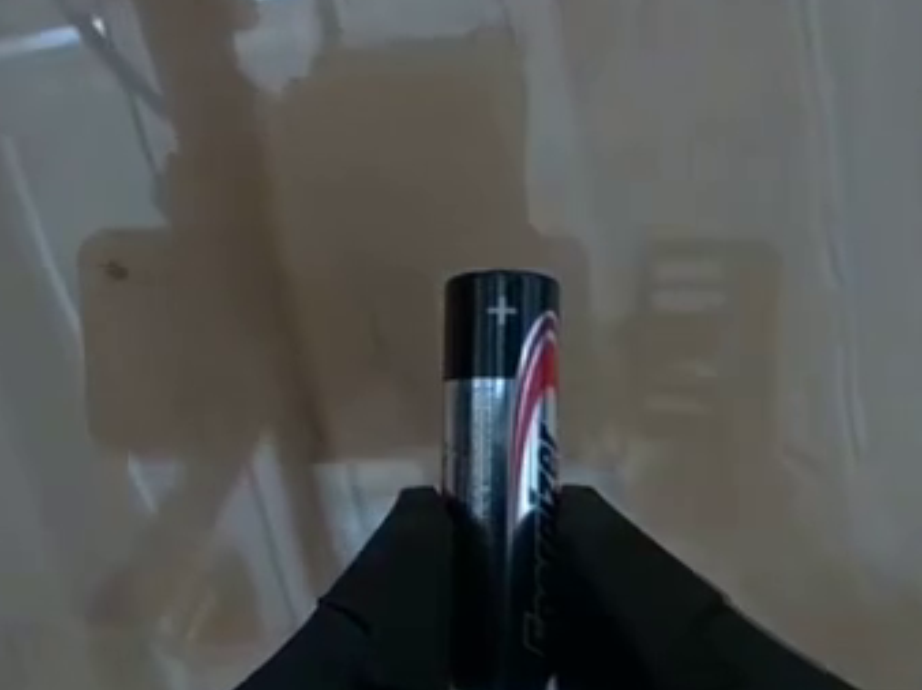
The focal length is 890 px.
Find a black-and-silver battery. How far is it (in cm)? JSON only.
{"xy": [503, 301], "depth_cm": 9.5}
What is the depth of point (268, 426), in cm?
13.4
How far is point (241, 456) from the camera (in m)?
0.135
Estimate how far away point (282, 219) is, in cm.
12.6
